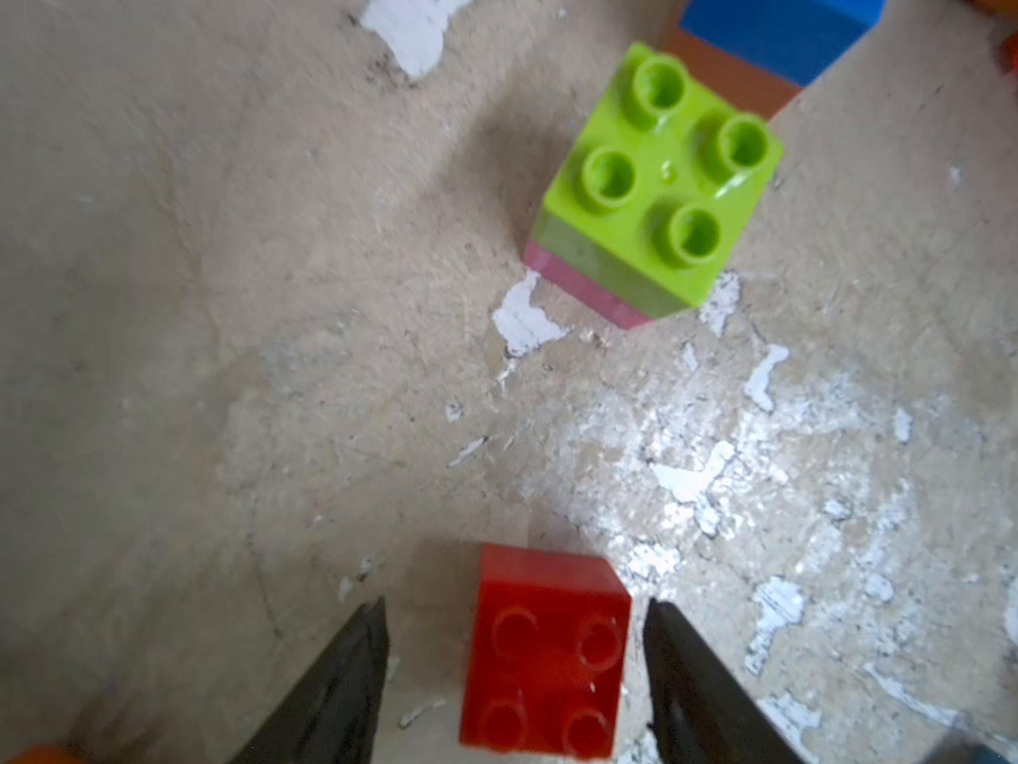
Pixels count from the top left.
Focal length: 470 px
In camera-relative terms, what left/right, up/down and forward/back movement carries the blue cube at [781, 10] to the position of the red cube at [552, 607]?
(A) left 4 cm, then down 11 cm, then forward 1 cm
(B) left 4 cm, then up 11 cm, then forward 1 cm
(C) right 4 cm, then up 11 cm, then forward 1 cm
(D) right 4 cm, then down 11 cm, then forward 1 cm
A
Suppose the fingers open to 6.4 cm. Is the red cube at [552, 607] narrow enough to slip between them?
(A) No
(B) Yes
B
